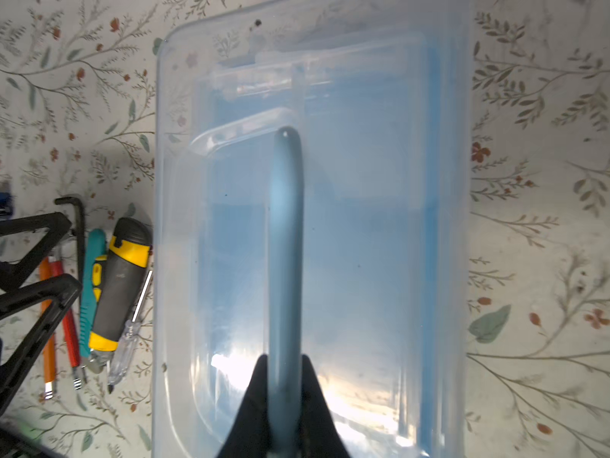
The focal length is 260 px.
**What's the z-distance of the pale blue handle at (285, 237) from the camera?**
7.5 cm

**What's the z-distance of the yellow-and-black screwdriver at (122, 285) from the camera?**
26.8 cm

**What's the z-distance of the point at (40, 387) from the camera?**
33.2 cm

**What's the z-distance of the point at (472, 57) from the camera?**
20.0 cm

